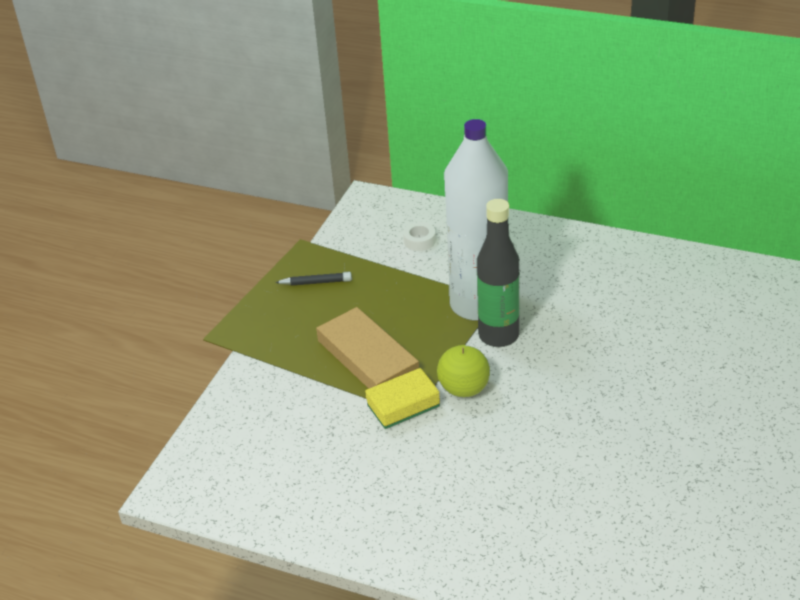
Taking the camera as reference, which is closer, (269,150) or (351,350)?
(351,350)

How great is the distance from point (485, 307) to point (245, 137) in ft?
4.817

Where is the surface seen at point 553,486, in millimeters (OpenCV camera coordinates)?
(196, 238, 1574)

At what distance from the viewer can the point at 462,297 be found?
1.805m

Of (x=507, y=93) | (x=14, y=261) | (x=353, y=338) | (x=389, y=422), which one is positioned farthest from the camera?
(x=14, y=261)

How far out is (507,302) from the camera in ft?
5.665

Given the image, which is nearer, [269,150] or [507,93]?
[507,93]

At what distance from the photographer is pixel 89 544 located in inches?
91.96

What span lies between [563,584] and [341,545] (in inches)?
10.84

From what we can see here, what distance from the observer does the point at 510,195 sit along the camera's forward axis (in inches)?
88.49

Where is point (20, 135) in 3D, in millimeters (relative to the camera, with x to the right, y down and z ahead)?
(-1069, -463, 3471)

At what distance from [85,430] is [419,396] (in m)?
1.138

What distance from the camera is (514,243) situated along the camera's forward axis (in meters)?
1.962

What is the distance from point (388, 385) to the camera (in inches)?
66.38

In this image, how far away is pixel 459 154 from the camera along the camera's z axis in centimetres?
167.6

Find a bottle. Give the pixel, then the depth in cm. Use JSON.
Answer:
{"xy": [498, 280], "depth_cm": 169.8}

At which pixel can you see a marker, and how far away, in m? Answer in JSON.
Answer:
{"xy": [316, 279], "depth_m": 1.900}

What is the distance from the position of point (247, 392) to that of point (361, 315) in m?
0.203

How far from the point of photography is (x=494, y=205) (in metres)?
1.653
